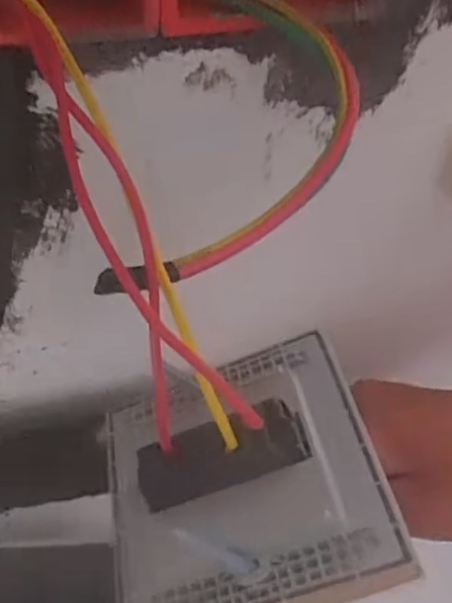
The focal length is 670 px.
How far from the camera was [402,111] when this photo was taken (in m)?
0.290

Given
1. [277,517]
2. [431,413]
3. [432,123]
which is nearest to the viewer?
[277,517]

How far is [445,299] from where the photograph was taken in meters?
0.390

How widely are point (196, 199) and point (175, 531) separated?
0.132 metres

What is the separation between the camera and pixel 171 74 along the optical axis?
24.1 cm

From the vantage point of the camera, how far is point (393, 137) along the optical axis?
0.297 meters

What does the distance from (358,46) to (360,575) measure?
0.185m

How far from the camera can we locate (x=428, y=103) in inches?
11.47

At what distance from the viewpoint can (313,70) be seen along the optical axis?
261 mm

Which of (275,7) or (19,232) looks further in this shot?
(19,232)

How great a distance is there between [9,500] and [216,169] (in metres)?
0.211

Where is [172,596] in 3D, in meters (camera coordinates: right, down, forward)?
(-0.016, 0.085, 0.198)

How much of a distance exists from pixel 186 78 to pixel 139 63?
1.9cm

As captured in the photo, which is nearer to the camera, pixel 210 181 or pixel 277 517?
pixel 277 517

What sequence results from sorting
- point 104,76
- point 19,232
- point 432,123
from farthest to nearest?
point 432,123, point 19,232, point 104,76

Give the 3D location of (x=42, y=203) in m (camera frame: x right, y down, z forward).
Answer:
(-0.072, -0.039, 0.256)

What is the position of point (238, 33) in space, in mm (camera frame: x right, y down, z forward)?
(4, -96, 238)

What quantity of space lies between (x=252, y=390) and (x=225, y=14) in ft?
0.426

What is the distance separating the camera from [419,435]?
319 millimetres

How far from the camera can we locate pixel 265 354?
0.241 metres

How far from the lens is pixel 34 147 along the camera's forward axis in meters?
0.238

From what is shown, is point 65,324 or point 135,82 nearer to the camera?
point 135,82

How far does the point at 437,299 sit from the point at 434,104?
0.128 m
